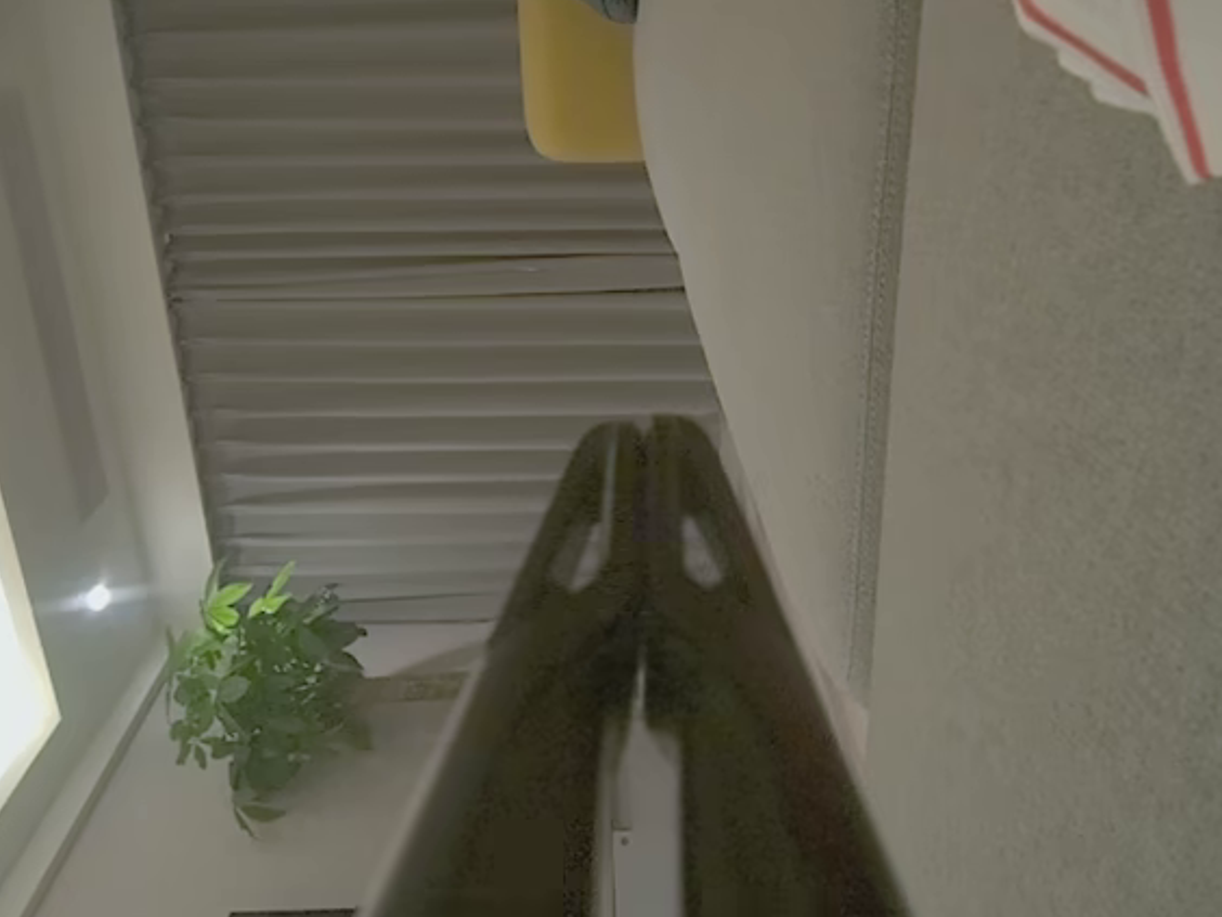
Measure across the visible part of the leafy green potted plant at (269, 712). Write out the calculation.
True size ≈ 73.7 cm
Opposite edges: (261, 594), (276, 815)
Size in pixels = √((276 − 261)² + (815 − 594)²) = 222 px
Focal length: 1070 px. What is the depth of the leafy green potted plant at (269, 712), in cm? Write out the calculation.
Depth = focal length × true size ÷ size in pixels = 1070 × 73.7 ÷ 222 = 355.2 cm
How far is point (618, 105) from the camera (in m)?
2.81
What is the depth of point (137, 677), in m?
4.11
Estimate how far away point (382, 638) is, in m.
4.39
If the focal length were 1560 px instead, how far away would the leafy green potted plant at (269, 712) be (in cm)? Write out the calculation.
Depth = focal length × true size ÷ size in pixels = 1560 × 73.7 ÷ 222 = 517.9 cm
